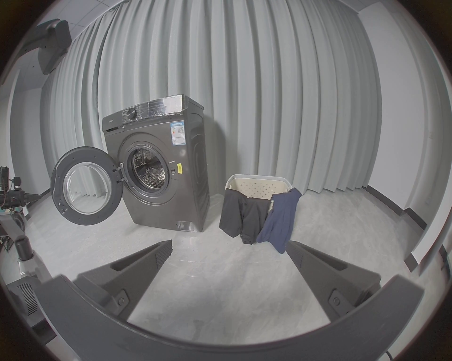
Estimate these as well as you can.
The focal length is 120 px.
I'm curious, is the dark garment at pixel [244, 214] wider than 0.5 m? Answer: No.
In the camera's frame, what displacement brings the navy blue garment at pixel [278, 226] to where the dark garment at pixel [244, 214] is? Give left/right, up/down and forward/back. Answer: Left: 0.184 m, up: 0.059 m and forward: 0.039 m.
